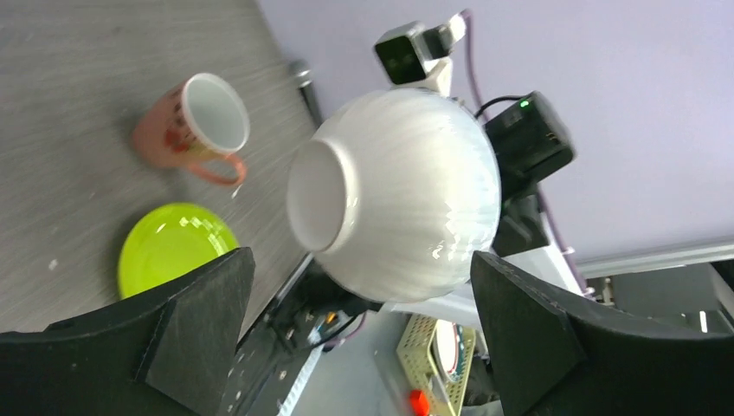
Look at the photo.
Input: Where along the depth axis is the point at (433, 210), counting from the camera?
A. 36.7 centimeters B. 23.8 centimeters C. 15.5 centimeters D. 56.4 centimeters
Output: C. 15.5 centimeters
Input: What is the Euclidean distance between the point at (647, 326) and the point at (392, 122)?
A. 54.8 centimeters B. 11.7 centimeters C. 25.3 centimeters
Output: B. 11.7 centimeters
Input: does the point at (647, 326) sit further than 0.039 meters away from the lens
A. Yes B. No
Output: A. Yes
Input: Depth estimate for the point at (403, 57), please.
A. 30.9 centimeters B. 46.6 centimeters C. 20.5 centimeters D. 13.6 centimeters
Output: A. 30.9 centimeters
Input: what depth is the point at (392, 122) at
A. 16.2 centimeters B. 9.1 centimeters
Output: A. 16.2 centimeters
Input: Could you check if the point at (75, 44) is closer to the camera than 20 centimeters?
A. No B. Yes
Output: A. No
